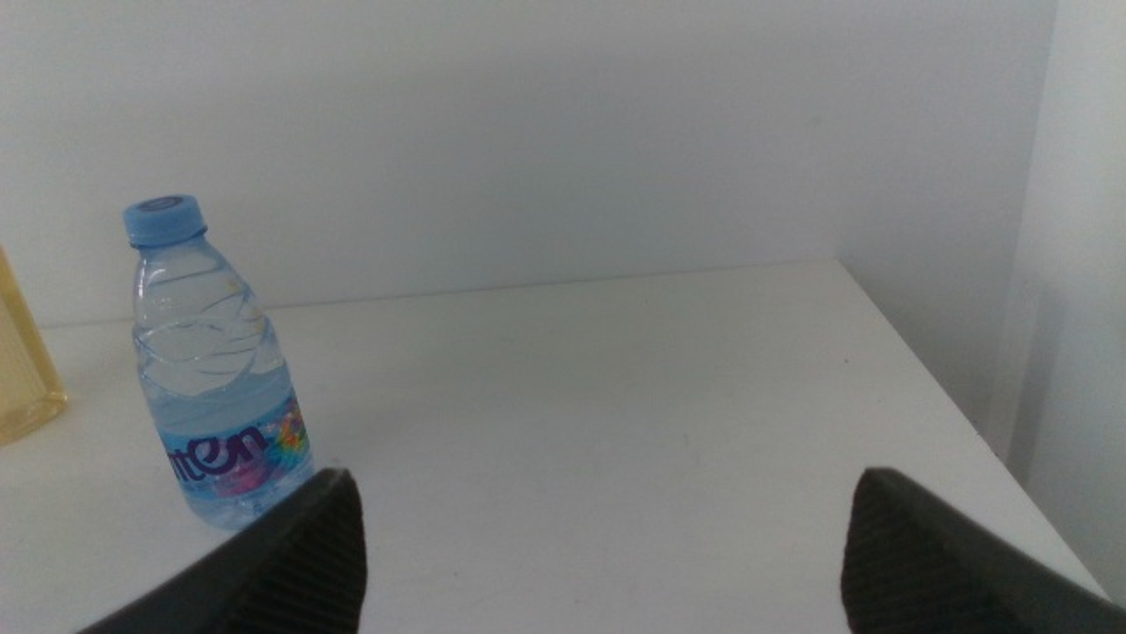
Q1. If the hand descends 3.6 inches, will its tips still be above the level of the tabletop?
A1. Yep

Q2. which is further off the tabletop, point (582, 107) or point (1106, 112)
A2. Point (582, 107)

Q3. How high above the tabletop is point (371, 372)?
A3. ~0.0 inches

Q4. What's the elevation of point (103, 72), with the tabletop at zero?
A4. ~7.7 inches

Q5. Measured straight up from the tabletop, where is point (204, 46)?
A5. ~8.2 inches

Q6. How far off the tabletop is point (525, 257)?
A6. ~1.0 inches

